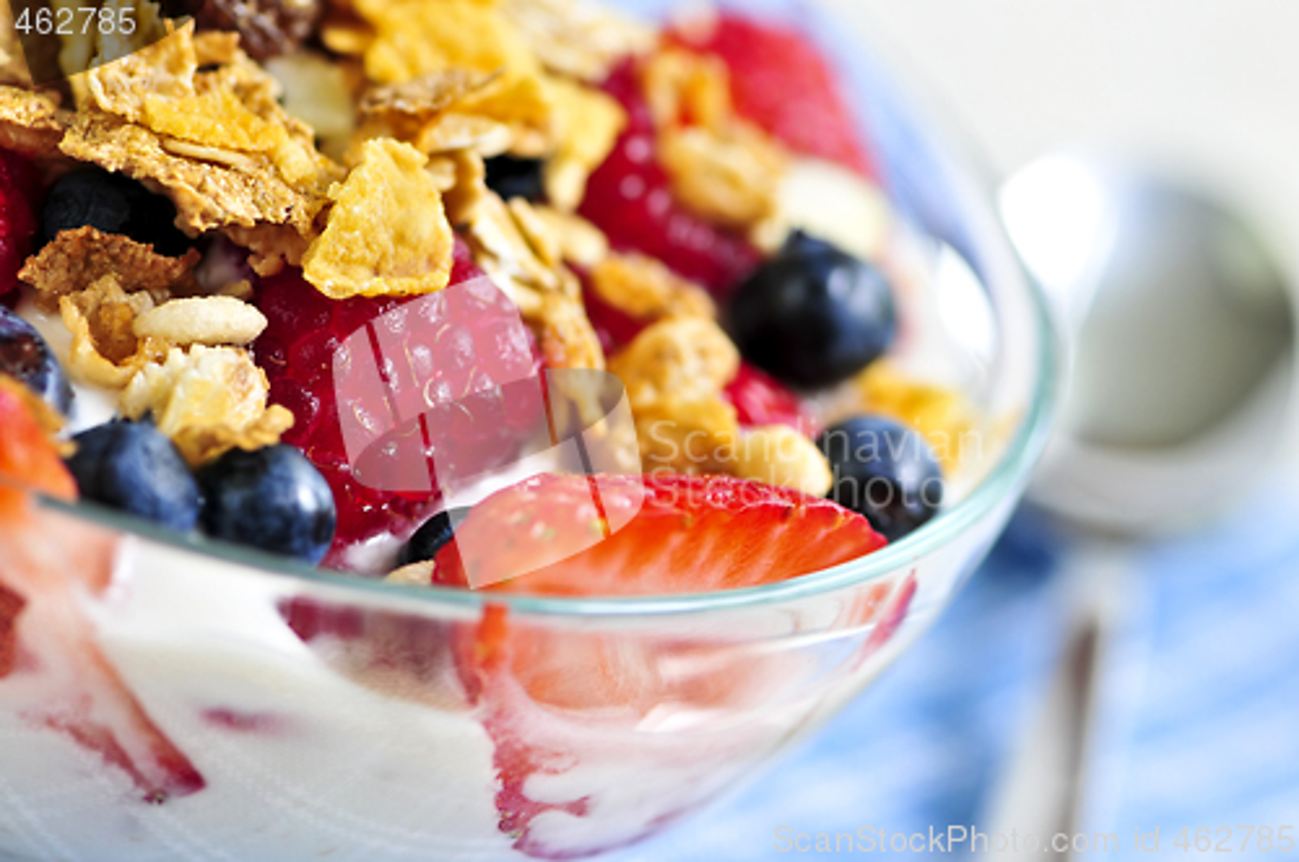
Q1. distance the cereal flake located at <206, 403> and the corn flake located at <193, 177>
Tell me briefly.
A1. Approximately 21 mm.

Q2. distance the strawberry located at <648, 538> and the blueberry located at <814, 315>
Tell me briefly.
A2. Approximately 51 mm.

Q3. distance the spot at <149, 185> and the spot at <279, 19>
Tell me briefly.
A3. Approximately 30 mm.

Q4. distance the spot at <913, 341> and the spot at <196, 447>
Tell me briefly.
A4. Approximately 97 mm.

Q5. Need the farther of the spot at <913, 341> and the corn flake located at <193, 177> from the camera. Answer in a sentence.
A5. The spot at <913, 341> is deeper.

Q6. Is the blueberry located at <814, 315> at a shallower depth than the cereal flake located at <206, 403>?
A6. Nope.

